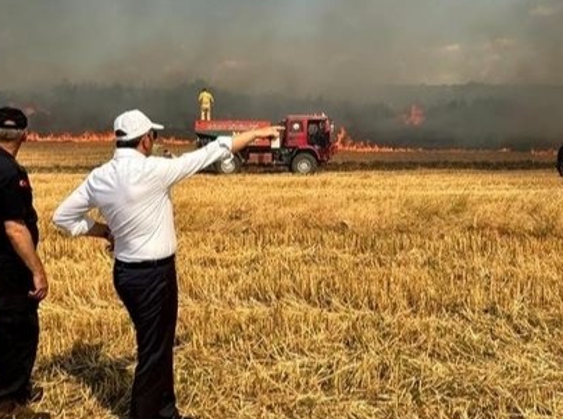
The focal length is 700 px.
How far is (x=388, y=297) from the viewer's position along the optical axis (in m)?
8.80

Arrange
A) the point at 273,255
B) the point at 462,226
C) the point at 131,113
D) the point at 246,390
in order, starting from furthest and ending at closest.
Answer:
the point at 462,226 > the point at 273,255 > the point at 246,390 > the point at 131,113

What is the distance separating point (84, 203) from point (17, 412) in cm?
166

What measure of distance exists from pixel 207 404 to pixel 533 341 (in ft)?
11.5

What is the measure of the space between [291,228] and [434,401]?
8952 mm

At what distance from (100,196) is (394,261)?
7.29 m

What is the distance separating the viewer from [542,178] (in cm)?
3114

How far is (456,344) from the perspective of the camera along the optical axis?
6995 millimetres

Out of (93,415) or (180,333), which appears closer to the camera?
(93,415)

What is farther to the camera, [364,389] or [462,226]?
[462,226]

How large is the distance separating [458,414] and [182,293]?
16.3 ft

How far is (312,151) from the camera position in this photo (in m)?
32.9

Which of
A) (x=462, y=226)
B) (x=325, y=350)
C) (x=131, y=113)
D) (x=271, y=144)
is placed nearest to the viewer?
(x=131, y=113)

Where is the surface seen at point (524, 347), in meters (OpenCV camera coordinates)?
(2.41, 1.36, 6.87)

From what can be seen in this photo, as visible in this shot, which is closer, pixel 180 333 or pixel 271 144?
pixel 180 333

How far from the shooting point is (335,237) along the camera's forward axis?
44.1ft

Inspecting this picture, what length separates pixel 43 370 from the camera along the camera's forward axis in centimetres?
649

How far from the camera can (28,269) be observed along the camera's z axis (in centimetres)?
507

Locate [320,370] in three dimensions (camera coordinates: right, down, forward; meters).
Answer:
(0.35, 1.42, 6.25)

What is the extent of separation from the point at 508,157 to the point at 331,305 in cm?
4569

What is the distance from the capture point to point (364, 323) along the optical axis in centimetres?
782

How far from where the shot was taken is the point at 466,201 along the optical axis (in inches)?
648

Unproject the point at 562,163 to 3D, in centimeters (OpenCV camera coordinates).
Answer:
(1353, -220, 3298)
